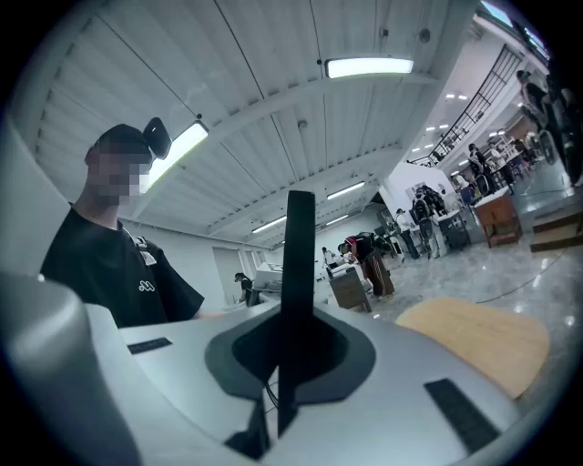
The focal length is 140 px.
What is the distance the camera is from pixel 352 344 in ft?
0.167

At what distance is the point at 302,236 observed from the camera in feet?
0.267

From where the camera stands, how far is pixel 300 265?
7.8 centimetres
